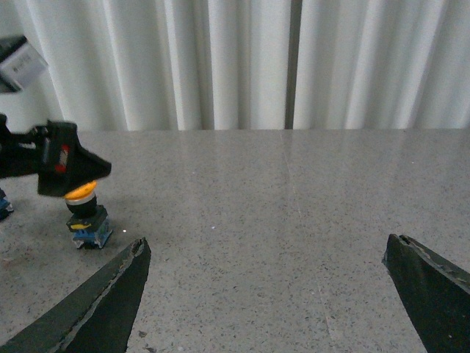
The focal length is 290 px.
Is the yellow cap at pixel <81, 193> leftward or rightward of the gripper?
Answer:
left
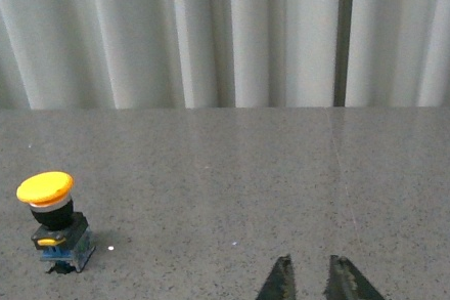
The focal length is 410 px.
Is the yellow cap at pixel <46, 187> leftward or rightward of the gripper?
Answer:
left
